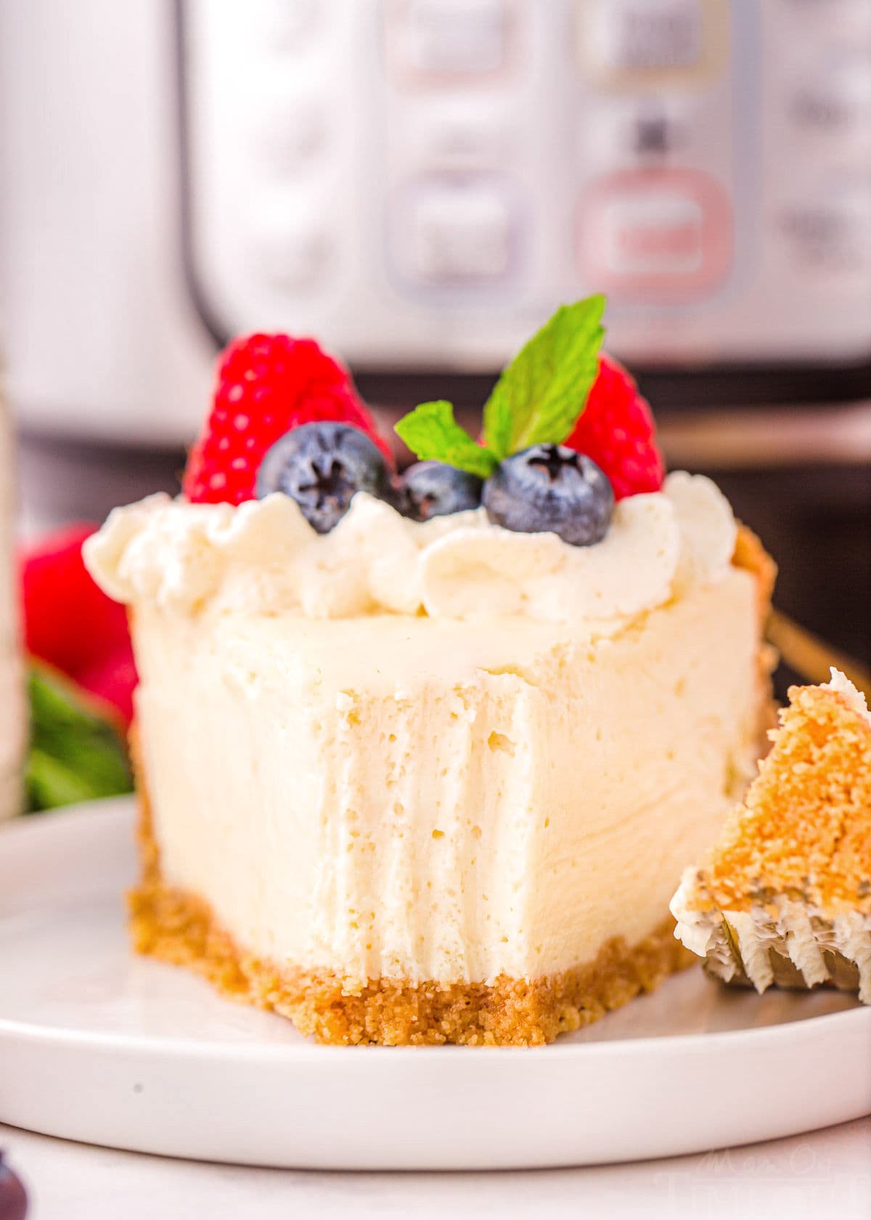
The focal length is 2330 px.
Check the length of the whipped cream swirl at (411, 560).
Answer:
7.3 centimeters
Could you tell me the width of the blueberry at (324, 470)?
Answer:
1.5 centimeters
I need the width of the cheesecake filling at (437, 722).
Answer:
6.9 centimeters
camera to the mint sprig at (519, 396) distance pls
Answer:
27.2 centimeters
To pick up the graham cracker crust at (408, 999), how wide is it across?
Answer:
5.9 centimeters
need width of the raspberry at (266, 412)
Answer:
2.4 centimeters
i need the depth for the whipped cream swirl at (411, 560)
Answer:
26.2 centimeters
